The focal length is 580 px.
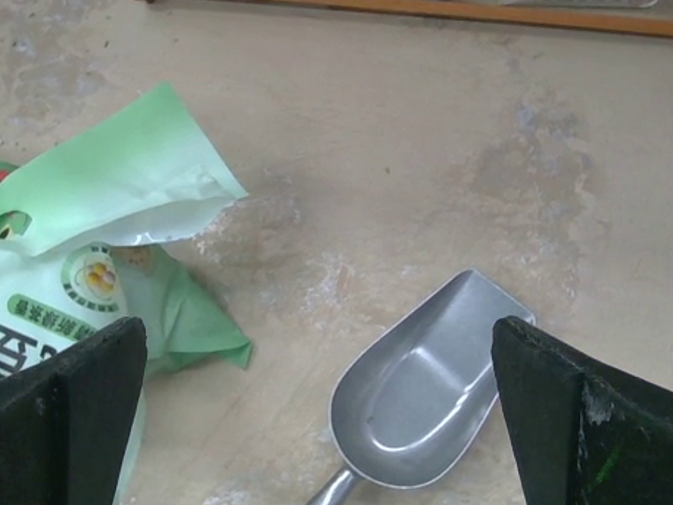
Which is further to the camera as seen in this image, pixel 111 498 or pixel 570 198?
pixel 570 198

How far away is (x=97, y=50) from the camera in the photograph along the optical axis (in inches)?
18.95

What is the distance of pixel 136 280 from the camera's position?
1.116 feet

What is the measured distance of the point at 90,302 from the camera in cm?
29.4

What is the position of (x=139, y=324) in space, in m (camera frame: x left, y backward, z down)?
(0.049, -0.143, 0.018)

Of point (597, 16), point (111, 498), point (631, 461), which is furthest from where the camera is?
point (597, 16)

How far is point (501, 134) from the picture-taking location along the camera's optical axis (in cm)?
41.8

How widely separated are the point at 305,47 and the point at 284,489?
32.6 cm

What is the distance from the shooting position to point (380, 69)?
1.459ft

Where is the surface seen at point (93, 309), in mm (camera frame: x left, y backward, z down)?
(125, -294, 30)

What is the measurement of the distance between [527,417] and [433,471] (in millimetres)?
219

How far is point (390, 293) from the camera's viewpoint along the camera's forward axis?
1.288ft

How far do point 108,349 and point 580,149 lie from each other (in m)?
0.372

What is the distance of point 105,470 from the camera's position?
11.9cm

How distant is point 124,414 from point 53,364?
28 millimetres

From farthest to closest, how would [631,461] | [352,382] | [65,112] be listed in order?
[65,112]
[352,382]
[631,461]

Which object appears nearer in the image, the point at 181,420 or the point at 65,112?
the point at 181,420

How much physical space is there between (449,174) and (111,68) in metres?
0.289

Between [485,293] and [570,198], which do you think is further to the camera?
[570,198]

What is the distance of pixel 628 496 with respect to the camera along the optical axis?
84mm

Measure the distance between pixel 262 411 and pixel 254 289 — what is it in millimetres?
84

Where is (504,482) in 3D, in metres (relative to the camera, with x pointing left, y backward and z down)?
(-0.102, -0.350, 0.140)

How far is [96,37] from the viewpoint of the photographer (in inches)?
19.10
